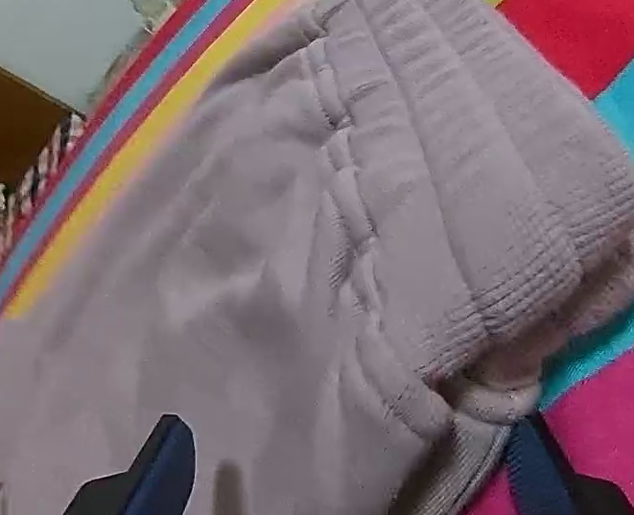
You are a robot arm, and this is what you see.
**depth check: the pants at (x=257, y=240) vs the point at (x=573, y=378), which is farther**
pants at (x=257, y=240)

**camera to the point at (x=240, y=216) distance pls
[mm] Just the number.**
197

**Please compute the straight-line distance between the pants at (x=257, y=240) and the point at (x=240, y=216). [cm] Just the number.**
1.7

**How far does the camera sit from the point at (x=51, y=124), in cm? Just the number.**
159.0

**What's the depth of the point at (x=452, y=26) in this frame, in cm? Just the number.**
15.3

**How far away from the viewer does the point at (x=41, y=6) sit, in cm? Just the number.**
140.7

